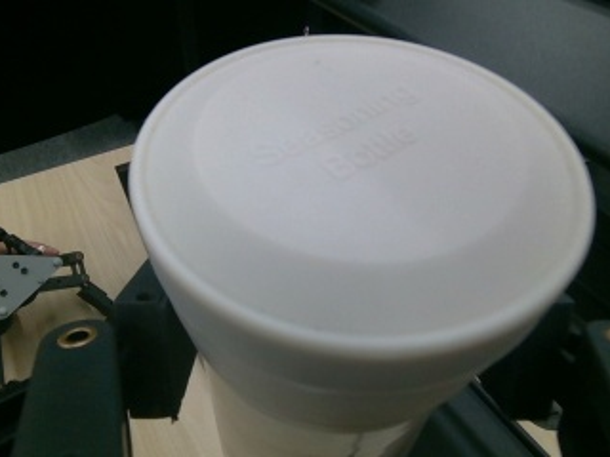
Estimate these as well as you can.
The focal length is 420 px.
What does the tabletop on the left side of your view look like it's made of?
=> Light-coloured wood
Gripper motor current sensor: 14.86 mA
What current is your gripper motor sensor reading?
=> 14.86 mA
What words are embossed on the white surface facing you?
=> Seasoning Bottle
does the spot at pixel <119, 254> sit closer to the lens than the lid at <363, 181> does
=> no
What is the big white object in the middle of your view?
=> A lidded seasoning bottle
